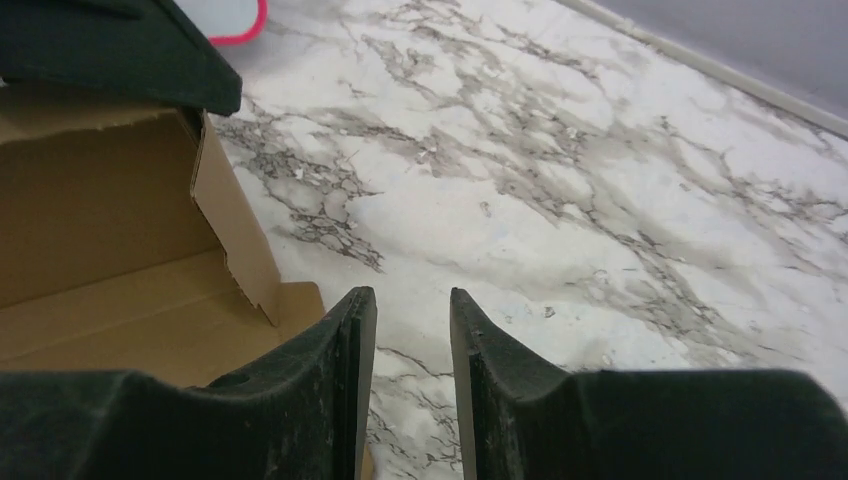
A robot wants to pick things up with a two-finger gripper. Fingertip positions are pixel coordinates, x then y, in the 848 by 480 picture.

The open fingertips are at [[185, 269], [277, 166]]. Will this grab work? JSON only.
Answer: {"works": true}

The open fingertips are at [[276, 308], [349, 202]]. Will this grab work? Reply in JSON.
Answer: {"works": false, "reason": "misses"}

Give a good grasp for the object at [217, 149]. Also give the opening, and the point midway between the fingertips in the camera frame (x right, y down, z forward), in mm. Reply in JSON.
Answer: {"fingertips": [[183, 242], [271, 202]], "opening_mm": 35, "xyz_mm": [-75, -8, 165]}

